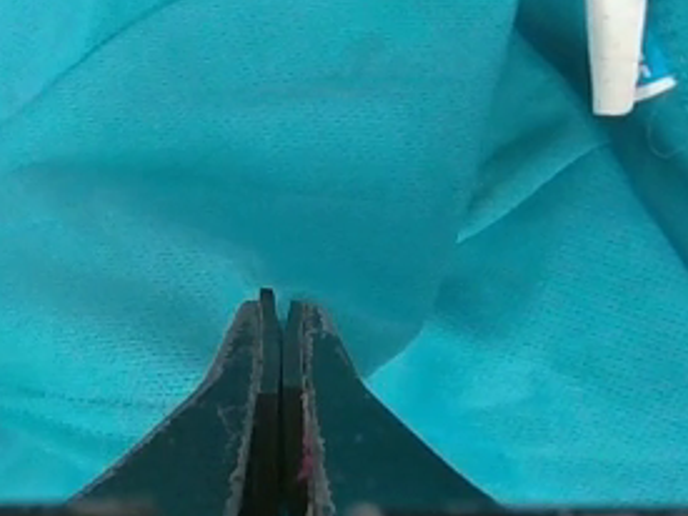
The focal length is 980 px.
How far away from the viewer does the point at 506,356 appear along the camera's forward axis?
0.696 ft

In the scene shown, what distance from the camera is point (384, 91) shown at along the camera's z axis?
199 mm

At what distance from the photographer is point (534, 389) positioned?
0.213 m

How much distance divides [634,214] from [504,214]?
0.027 m

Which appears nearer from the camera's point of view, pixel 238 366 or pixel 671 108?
pixel 238 366

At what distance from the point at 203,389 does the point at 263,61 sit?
0.374ft

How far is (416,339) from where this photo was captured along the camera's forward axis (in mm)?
217

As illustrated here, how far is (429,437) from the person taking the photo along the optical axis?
0.222 metres

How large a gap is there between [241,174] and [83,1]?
0.062 meters

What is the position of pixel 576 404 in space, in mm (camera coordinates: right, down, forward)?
(49, 30, 211)

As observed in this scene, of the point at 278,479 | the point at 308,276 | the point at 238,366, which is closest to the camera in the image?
the point at 278,479

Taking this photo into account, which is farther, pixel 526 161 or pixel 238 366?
pixel 526 161

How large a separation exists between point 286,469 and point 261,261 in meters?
0.110

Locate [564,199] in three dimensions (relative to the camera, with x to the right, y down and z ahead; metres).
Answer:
(0.046, -0.013, 0.209)

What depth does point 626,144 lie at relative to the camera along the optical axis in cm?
20.8

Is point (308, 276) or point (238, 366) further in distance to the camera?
point (308, 276)

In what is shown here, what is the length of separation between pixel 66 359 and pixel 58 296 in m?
0.013

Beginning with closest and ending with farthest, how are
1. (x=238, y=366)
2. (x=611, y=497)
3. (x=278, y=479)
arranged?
(x=278, y=479) < (x=238, y=366) < (x=611, y=497)

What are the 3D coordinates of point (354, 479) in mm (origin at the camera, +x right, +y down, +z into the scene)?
(1, 18, 83)

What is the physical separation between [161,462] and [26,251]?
137mm

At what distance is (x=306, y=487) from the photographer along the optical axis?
82mm

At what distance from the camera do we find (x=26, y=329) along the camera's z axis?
8.23 inches

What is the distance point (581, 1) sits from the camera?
20.5 centimetres
